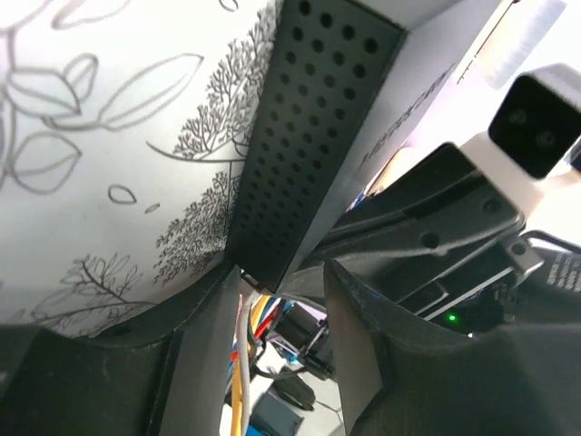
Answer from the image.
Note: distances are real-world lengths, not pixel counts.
The spot at pixel (493, 312) lies at a distance from the spot at pixel (201, 401) of about 21 centimeters.
Looking through the camera, the spot at pixel (502, 417) is about 3 centimeters away.
Judging by eye, the spot at pixel (359, 301) is 9 centimeters from the camera.
A string stretched from the spot at pixel (502, 417) to the spot at pixel (359, 301) would measure 6 centimeters.
Between the spot at pixel (179, 221) and the spot at pixel (489, 185), the one lying at greater depth is the spot at pixel (489, 185).
In this photo, of the spot at pixel (497, 263) and the spot at pixel (201, 401), the one closer to the camera is the spot at pixel (201, 401).
Along the camera's viewing axis, the spot at pixel (493, 312) is 22 centimeters out.
A string stretched from the spot at pixel (489, 185) to the spot at pixel (497, 263) would measure 4 centimeters.
